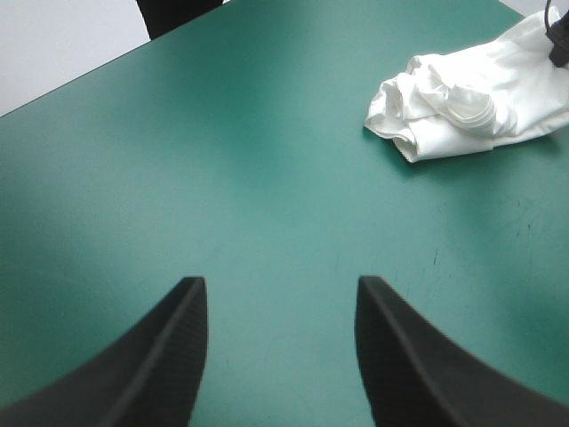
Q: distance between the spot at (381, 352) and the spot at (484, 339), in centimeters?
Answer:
42.6 cm
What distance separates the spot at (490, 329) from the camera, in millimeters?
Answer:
465 mm
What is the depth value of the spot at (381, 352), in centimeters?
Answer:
9.6 cm
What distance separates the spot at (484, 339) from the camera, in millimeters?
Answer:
459 mm
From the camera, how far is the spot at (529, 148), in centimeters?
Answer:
59.3 cm
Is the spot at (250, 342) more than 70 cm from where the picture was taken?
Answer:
nope
